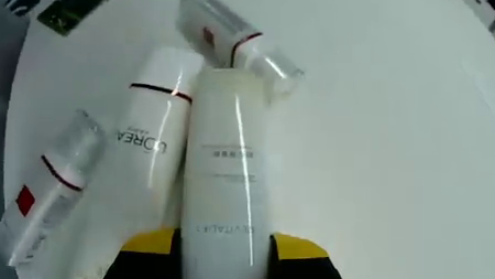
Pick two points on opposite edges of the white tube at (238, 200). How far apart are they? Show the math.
True size: about 3.6 cm
Endpoints: (184, 200), (268, 201)
Size in the image = sqrt((268 - 184)^2 + (201 - 200)^2) = 84 px
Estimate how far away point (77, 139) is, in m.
0.117
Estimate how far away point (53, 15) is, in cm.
22.0
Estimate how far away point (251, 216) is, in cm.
9.0
